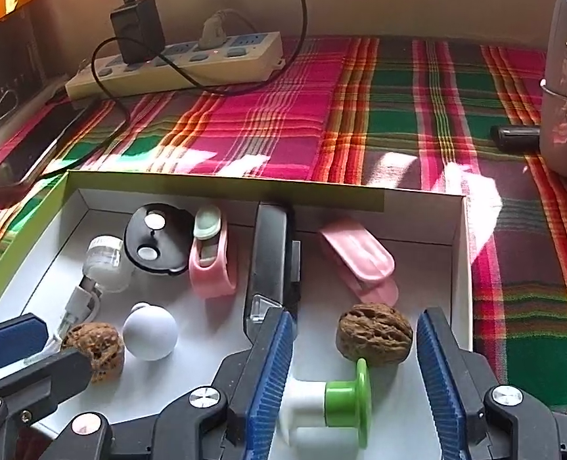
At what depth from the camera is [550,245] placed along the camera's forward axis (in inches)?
7.22

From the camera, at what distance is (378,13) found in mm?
399

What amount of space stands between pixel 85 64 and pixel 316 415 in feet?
1.956

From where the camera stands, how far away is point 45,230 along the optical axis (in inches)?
8.89

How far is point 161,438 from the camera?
0.227 feet

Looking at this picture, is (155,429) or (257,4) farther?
(257,4)

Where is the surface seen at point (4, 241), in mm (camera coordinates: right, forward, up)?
(-224, 266, -11)

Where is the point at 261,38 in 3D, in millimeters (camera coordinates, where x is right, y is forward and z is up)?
(-28, 385, 196)

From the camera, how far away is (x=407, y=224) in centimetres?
19.0

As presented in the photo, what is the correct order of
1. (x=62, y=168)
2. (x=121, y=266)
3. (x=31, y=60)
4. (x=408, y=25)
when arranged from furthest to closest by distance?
(x=31, y=60), (x=408, y=25), (x=62, y=168), (x=121, y=266)

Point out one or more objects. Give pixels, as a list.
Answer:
- shallow white box (456, 251)

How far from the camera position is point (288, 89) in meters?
0.346

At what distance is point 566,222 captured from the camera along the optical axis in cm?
19.2

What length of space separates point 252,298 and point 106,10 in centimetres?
50.6

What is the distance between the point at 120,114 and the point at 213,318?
281 millimetres

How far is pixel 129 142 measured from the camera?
1.074 feet

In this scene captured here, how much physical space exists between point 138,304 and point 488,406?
0.163 metres

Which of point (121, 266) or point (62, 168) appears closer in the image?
point (121, 266)
